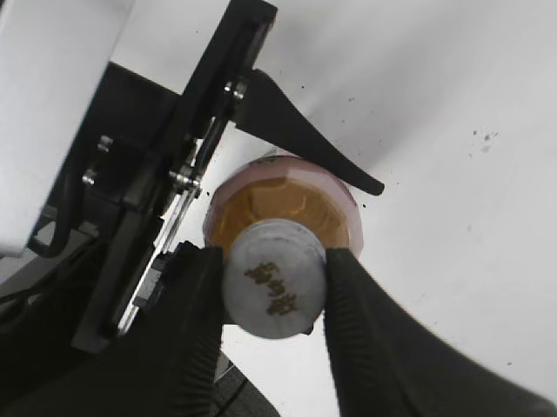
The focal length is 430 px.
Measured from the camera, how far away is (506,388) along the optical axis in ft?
0.198

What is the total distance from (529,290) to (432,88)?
0.168m

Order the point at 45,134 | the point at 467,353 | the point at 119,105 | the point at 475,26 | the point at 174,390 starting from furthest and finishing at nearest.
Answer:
the point at 467,353 > the point at 475,26 > the point at 119,105 > the point at 45,134 > the point at 174,390

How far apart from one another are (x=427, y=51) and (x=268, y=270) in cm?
25.1

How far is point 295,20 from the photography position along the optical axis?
1.002ft

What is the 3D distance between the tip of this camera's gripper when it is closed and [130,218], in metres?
0.062

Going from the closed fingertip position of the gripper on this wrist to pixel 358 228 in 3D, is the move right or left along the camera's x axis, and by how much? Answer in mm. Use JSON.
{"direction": "right", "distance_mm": 30}

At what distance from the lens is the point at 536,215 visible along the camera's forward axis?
1.026ft

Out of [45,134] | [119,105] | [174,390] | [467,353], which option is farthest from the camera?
[467,353]

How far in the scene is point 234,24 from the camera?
6.49 inches

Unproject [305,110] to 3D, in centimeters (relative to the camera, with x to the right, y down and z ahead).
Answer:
(1.9, -6.0, 31.4)

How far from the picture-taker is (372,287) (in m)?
0.095

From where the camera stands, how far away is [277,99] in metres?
0.158

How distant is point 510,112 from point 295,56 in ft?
0.515

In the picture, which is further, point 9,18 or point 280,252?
point 280,252

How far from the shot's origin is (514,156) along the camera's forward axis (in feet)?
1.010

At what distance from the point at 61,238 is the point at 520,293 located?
31.3 centimetres

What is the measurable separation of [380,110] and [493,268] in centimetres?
14.5

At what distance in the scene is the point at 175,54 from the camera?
31.4 cm

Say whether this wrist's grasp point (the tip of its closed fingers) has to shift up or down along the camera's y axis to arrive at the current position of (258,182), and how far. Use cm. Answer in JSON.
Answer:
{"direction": "up", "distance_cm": 2.9}

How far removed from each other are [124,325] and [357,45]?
23.6 centimetres

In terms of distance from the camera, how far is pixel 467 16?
29.7cm

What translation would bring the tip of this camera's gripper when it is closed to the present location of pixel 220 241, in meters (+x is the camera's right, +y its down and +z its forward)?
(-0.020, -0.008, 0.027)

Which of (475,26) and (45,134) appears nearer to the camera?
(45,134)

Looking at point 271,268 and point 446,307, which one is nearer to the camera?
point 271,268

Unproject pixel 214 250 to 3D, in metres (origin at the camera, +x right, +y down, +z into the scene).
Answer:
(-0.018, 0.016, 0.115)

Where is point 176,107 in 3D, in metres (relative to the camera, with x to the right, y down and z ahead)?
(-0.037, -0.031, 0.154)
